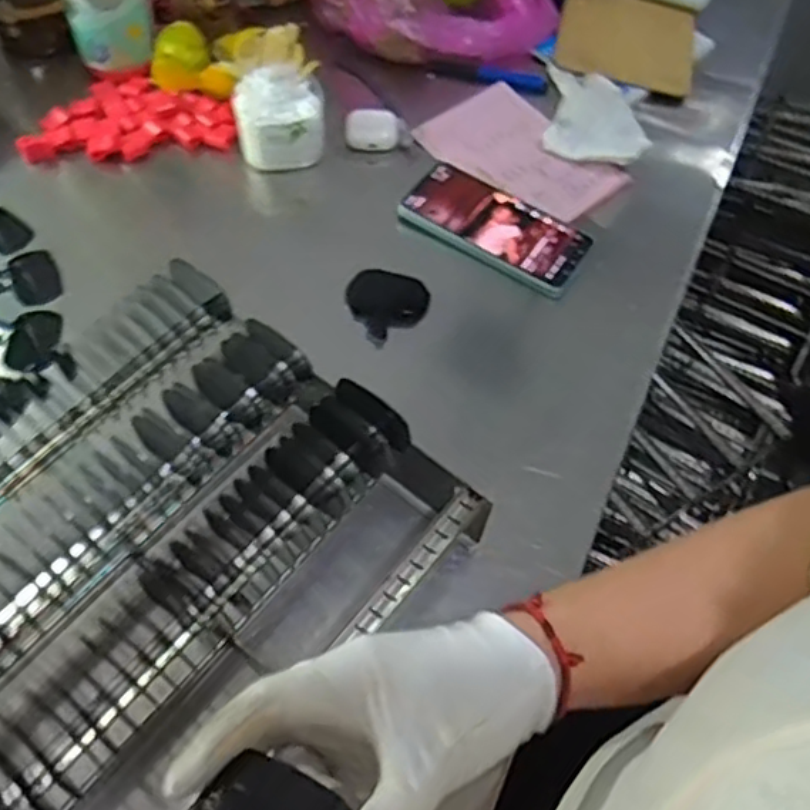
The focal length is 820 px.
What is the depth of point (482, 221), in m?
0.706
